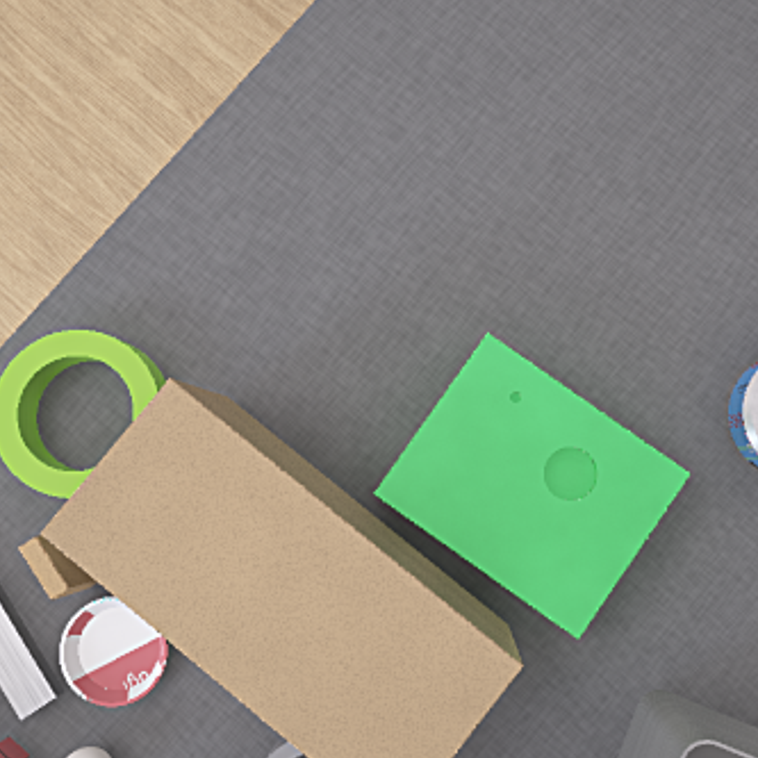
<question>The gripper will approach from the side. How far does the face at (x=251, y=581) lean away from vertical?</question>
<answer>90 deg.</answer>
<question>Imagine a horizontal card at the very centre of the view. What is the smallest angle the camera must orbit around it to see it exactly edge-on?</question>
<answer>82 deg.</answer>
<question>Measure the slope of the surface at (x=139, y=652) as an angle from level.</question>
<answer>0 deg.</answer>
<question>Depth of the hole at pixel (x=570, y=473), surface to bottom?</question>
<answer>0.6 cm.</answer>
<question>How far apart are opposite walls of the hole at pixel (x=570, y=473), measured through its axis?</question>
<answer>3.3 cm.</answer>
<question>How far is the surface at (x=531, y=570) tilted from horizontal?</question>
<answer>0 deg.</answer>
